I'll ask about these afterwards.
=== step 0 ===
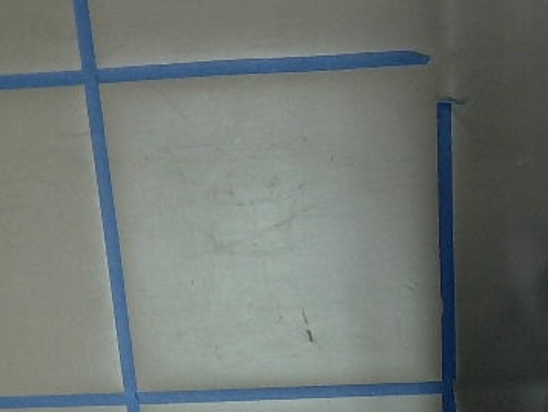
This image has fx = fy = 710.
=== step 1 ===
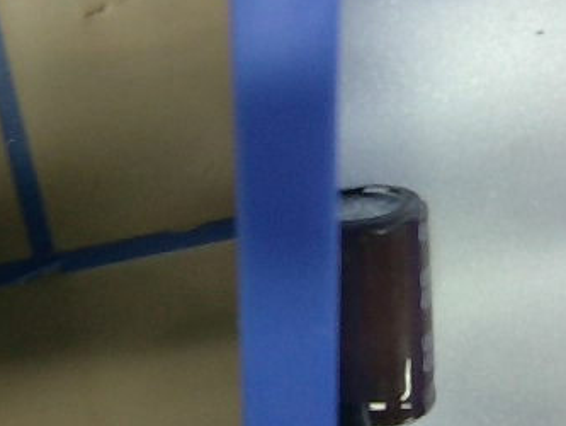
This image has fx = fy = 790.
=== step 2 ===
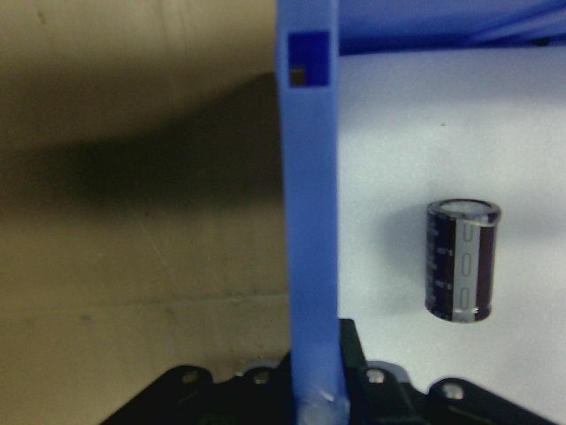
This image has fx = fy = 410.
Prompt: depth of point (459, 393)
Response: 10.2 cm

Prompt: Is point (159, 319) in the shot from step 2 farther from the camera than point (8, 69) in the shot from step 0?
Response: No

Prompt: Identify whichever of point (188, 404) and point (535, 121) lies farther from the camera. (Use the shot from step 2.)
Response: Point (535, 121)

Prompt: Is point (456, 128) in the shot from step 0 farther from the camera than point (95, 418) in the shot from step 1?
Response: Yes

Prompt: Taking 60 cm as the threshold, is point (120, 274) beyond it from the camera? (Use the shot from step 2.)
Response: No

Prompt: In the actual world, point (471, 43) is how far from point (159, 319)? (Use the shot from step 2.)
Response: 24.2 cm

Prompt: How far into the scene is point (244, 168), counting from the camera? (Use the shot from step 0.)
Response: 50.5 cm

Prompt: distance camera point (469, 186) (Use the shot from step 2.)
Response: 20.4 cm

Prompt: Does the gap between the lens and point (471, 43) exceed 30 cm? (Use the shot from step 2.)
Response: No

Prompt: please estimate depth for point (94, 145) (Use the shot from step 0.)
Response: 51.8 cm

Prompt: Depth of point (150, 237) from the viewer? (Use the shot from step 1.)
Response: 34.7 cm

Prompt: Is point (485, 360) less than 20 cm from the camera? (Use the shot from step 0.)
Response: No

